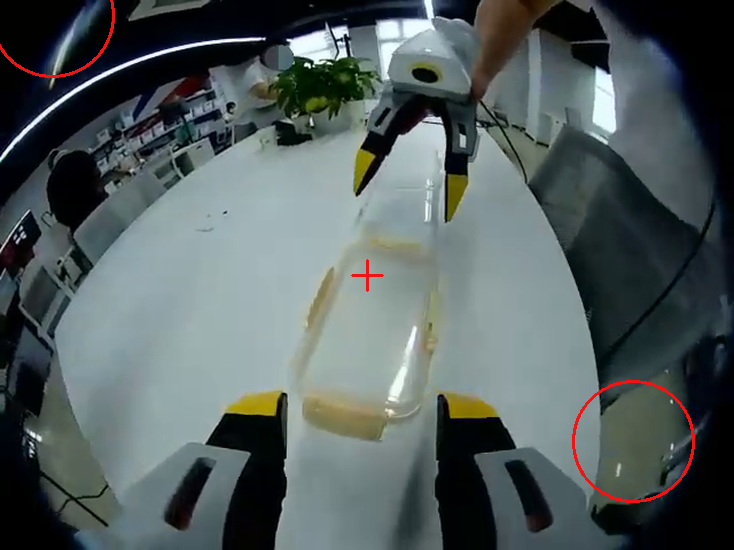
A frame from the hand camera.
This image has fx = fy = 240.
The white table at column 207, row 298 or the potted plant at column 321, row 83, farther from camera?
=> the potted plant
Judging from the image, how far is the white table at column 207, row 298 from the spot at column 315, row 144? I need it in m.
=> approx. 0.589 meters
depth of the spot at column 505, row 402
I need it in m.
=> approx. 0.156 meters
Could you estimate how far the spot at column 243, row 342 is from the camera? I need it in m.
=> approx. 0.219 meters
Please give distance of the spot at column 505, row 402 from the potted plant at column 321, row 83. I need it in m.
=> approx. 0.891 meters
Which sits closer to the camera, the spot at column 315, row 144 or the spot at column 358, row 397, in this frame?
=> the spot at column 358, row 397
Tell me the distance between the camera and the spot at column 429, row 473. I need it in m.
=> approx. 0.130 meters
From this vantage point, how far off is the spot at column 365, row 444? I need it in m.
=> approx. 0.151 meters
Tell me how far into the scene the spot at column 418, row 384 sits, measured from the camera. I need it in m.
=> approx. 0.179 meters
